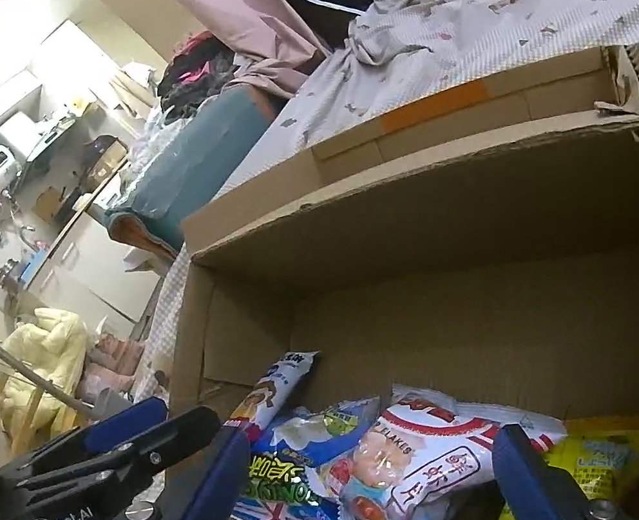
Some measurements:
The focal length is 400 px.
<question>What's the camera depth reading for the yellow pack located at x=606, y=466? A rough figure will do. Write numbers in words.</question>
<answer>Eleven centimetres</answer>
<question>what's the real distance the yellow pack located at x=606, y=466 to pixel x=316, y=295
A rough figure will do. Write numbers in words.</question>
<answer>Twenty-four centimetres</answer>
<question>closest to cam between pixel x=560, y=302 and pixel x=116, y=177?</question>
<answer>Pixel x=560, y=302</answer>
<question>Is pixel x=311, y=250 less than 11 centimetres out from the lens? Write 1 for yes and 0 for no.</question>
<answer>0</answer>
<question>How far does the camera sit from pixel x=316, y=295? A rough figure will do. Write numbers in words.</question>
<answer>Thirty-one centimetres</answer>
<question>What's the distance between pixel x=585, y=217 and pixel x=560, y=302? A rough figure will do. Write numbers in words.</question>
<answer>Five centimetres</answer>
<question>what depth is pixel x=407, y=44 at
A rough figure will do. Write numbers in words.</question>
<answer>Seventy-two centimetres</answer>
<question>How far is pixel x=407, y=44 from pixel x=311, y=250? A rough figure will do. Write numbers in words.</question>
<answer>Sixty-eight centimetres</answer>
